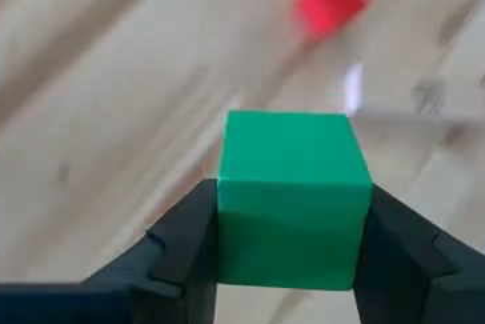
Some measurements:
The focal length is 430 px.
Considering only the image's vertical axis, to reach the red block at [333, 2], which way does the green cube at [295, 191] need to move?
up
i need to know: does the red block at [333, 2] go farther from the camera or closer to the camera when it's moved to the green cube at [295, 191]?
closer
width of the green cube at [295, 191] more than 2 inches? Answer yes or no.
no
